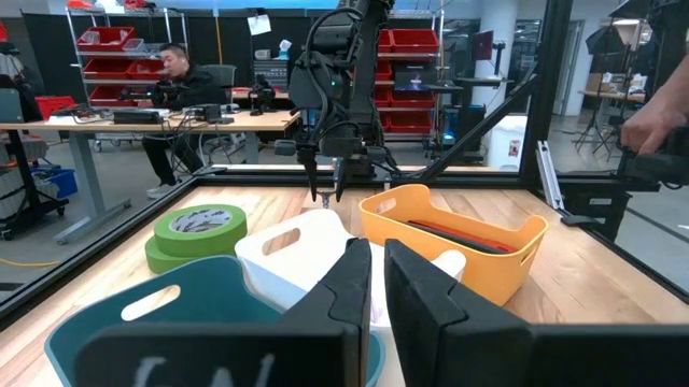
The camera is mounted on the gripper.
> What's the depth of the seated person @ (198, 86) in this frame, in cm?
273.4 cm or so.
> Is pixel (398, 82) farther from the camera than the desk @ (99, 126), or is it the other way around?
That's pixel (398, 82).
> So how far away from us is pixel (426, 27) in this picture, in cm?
Estimated at 389.3 cm.
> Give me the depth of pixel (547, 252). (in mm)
It's 499 mm away.
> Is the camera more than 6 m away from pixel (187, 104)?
No.
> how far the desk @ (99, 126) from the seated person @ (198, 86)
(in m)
Roughly 0.920 m.
